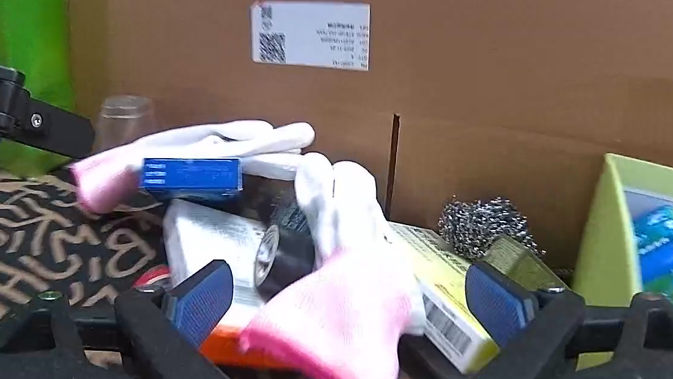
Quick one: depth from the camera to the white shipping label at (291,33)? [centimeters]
27.2cm
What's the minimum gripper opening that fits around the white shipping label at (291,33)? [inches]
1.6in
